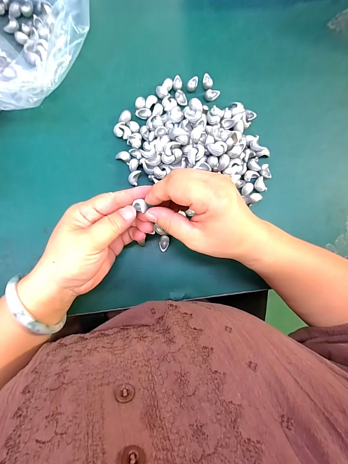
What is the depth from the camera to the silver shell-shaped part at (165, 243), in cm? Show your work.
Edge pixels: (164, 234), (164, 252)
Actual size across the view ≈ 2.2 cm
Size in the image = 252 − 234 = 18 px
Focal length ≈ 230 px
Distance = focal length × actual size ÷ size in the image = 230 × 2.2 ÷ 18 = 28.1 cm
